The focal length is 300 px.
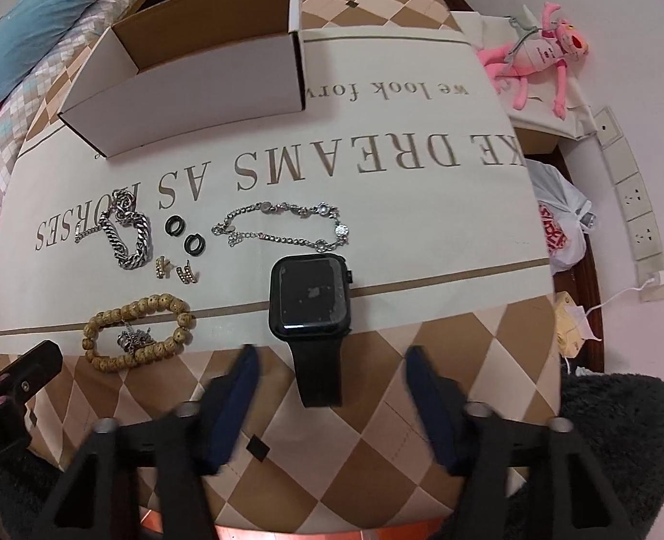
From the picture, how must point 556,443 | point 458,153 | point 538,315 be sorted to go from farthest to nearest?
point 458,153, point 538,315, point 556,443

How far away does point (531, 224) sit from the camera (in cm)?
17.6

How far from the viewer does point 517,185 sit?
18.2cm

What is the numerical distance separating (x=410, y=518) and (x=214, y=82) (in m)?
0.303

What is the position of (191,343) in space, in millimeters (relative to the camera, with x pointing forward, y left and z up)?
(161, 84, -44)

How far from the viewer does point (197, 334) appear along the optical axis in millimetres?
162

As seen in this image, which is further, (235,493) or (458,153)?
(458,153)

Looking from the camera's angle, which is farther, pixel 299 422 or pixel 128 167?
pixel 128 167

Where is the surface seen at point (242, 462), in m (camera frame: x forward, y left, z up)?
(0.146, 0.054, -0.115)

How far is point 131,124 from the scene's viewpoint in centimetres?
16.2

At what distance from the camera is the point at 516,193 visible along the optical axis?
18.0 cm

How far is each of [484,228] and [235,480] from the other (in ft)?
0.742

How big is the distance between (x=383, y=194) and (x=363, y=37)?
0.171 m

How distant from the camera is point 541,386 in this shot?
15.4 centimetres

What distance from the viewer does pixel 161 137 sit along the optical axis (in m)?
0.188

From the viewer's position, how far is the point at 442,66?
8.08 inches

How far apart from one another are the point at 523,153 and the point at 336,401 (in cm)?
76.3

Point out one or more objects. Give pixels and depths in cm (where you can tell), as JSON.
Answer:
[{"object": "black smartwatch", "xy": [309, 298], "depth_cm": 12.0}, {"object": "pink plush toy", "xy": [531, 57], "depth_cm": 45.4}, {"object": "white plastic bag", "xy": [560, 221], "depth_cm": 44.3}, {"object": "wooden bead bracelet", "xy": [136, 332]}, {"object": "thick silver chain", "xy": [129, 236]}, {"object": "dark furry cushion", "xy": [624, 429]}]
